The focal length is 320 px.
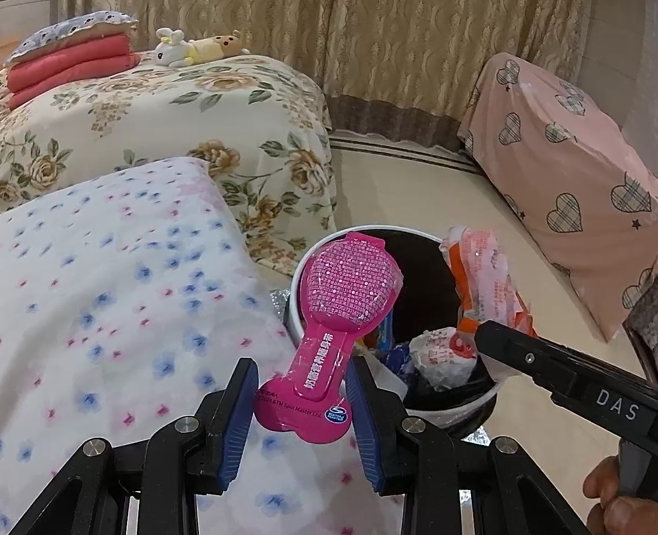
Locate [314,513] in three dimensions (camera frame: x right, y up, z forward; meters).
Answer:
(-0.004, -0.113, 0.115)

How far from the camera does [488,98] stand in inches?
60.69

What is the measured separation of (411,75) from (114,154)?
168.8 cm

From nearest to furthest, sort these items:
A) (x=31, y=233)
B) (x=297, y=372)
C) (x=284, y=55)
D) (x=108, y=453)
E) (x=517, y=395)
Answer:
(x=108, y=453), (x=297, y=372), (x=31, y=233), (x=517, y=395), (x=284, y=55)

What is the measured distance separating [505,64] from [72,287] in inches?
83.44

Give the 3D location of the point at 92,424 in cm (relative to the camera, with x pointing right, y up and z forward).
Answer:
(-12.7, -8.4, 12.2)

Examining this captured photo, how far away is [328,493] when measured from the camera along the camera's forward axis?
4.87 inches

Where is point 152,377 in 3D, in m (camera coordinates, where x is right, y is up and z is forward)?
(-0.099, -0.062, 0.153)

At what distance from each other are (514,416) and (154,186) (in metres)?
0.953

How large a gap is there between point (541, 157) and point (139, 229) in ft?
5.255

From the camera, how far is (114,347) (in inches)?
6.22

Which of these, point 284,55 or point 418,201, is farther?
point 284,55

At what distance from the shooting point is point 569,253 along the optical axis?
1.109m

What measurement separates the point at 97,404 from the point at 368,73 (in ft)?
6.534

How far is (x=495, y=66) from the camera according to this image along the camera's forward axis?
145.9cm

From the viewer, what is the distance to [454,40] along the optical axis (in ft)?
4.807

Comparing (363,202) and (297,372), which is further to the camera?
(363,202)

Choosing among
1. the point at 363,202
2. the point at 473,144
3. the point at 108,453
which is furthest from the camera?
the point at 473,144

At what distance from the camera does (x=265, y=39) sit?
1.469 meters

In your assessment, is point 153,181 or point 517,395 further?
point 517,395

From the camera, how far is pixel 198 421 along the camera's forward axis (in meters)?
0.073

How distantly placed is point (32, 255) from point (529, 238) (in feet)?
5.687

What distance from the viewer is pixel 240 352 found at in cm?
17.5
